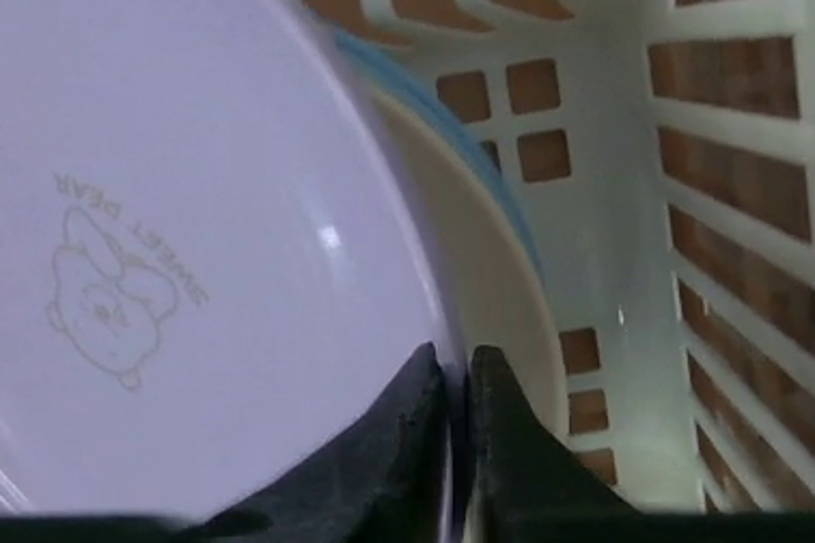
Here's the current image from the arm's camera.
Quick check: fingertips to the lavender plate @ column 63, row 177, along the approach axis, how far?
=> ~4 centimeters
What lateral offset separates the lavender plate @ column 63, row 177 from the gripper's fingertips?
=> Left by 8 centimeters
